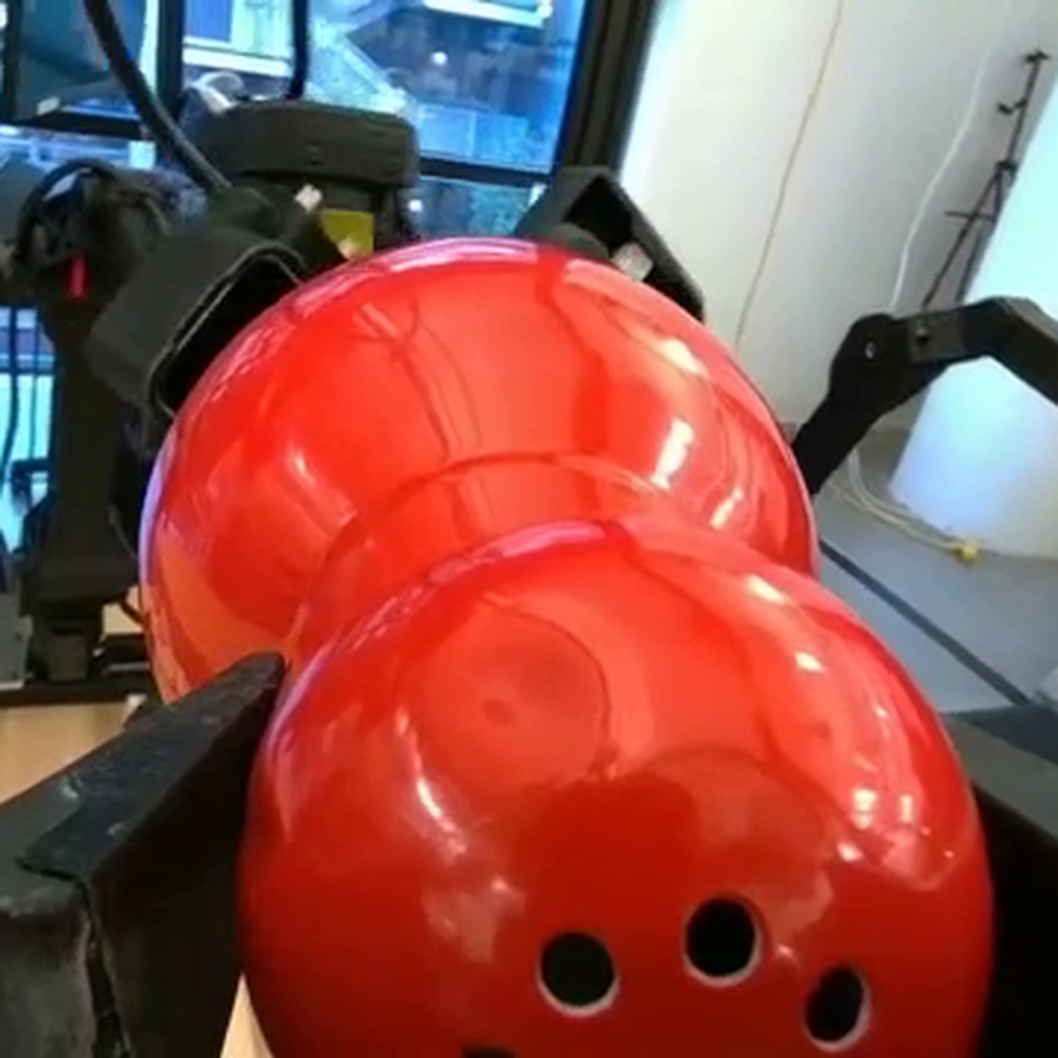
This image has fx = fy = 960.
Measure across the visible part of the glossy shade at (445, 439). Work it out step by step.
Physical size ≈ 8.7 cm
Edges: (148, 499), (745, 380)
Apparent size = √((745 − 148)² + (499 − 380)²) = 609 px
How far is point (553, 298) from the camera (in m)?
0.129
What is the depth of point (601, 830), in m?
0.065
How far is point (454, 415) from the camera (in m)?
0.120
